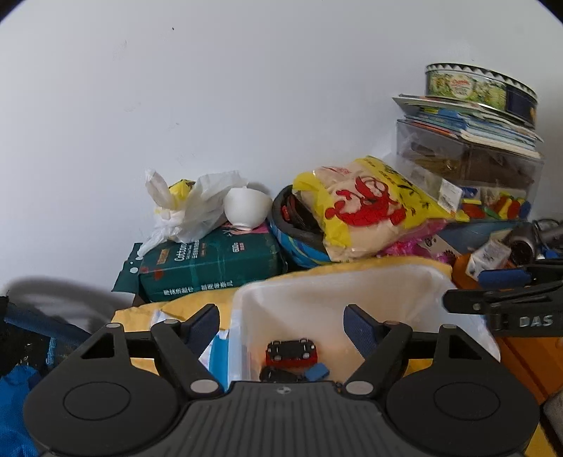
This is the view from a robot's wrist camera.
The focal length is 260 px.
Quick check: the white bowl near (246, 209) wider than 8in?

Nope.

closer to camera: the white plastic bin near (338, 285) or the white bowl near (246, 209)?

The white plastic bin.

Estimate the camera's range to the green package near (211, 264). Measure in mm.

About 440mm.

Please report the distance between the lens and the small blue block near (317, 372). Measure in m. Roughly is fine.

About 0.33m.

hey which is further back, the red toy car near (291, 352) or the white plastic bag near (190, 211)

The white plastic bag.

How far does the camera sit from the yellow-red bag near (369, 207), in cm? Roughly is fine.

About 39cm.

